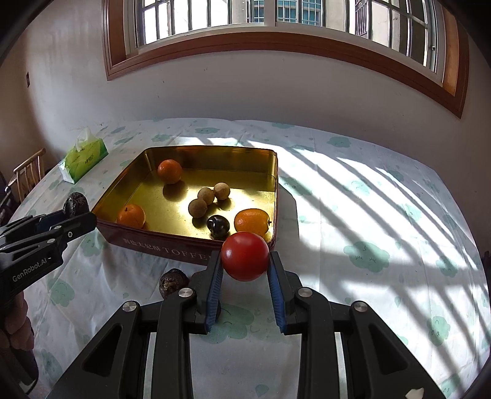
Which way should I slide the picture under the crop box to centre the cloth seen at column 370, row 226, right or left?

left

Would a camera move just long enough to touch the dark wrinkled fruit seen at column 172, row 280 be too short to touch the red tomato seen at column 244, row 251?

no

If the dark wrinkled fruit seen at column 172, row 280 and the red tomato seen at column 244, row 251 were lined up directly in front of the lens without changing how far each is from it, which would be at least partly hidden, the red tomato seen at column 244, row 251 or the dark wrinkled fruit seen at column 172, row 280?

the dark wrinkled fruit

